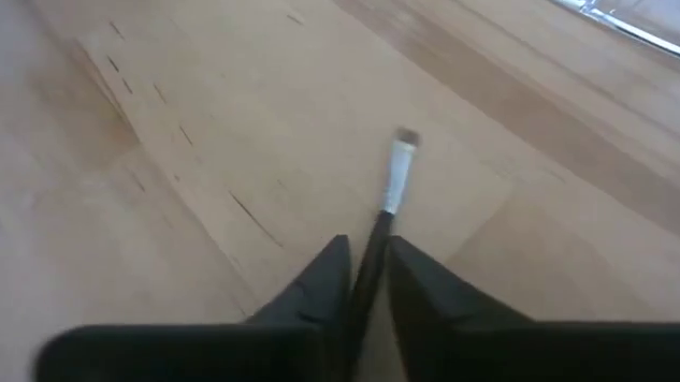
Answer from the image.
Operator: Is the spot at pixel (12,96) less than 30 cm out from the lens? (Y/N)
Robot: Y.
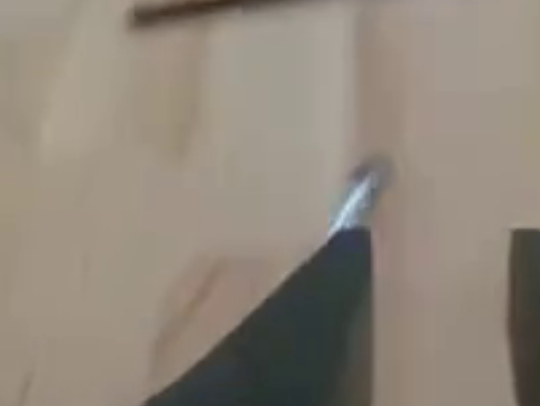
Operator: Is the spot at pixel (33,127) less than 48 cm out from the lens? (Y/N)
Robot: Y.
